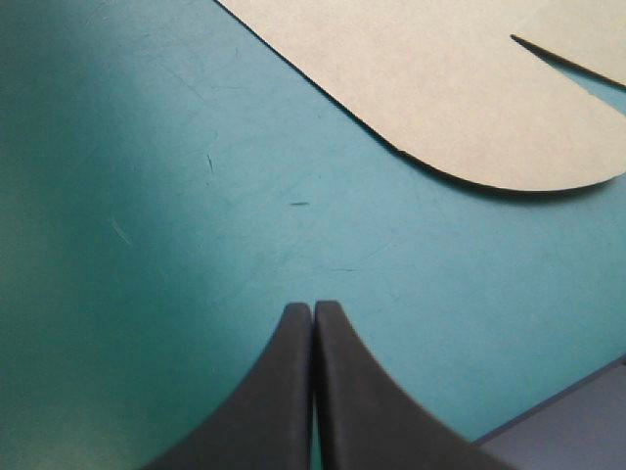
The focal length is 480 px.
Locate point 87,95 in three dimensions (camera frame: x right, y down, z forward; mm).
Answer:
(-120, -62, 264)

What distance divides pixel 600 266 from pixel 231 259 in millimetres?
179

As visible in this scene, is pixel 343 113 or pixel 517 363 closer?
pixel 517 363

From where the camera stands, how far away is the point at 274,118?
0.858ft

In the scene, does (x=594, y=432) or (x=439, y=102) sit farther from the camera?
(x=439, y=102)

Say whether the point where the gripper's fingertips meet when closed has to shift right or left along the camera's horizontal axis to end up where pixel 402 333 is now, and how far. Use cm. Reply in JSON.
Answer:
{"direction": "right", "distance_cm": 4.1}

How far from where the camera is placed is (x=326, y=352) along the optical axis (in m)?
0.09

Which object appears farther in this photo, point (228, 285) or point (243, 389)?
point (228, 285)

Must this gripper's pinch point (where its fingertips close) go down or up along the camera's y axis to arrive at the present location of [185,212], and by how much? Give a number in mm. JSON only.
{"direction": "up", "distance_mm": 31}

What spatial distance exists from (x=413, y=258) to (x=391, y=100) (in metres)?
0.09

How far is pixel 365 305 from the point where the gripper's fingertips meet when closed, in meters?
0.11

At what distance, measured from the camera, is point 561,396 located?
0.22 m

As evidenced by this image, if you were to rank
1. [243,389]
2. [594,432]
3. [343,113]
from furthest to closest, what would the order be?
[343,113] → [594,432] → [243,389]

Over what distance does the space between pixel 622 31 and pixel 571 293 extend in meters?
0.17

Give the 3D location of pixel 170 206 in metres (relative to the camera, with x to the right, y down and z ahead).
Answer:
(-0.069, -0.002, 0.242)

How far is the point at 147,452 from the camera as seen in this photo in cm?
20.2

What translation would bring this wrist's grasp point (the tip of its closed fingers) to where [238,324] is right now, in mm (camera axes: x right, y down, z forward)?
(-34, 21, 102)

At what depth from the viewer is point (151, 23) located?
11.10 inches

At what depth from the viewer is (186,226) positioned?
0.24 metres

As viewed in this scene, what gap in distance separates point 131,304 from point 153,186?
0.194ft

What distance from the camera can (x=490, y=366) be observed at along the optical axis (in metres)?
0.22

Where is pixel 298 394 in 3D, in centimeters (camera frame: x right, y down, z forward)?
(-0.2, 2.9, 7.8)

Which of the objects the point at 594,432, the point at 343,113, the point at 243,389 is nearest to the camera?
the point at 243,389

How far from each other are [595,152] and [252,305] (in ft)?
0.65

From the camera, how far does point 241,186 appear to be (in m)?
0.25

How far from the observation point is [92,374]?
8.36 inches

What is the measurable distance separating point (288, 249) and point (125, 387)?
93 mm
